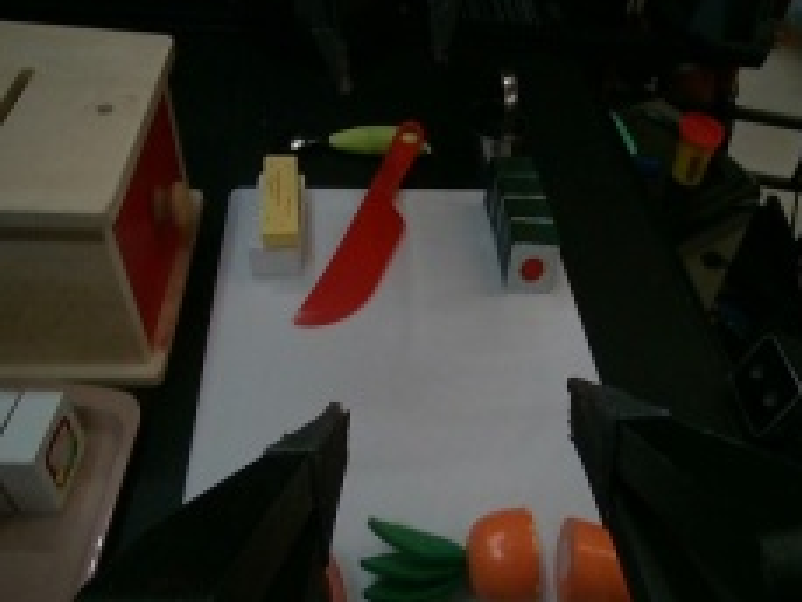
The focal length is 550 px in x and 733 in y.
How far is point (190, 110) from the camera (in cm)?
51.7
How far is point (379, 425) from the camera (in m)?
0.35
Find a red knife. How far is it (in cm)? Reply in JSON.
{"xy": [355, 267], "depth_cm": 42.2}
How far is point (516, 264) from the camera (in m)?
0.42
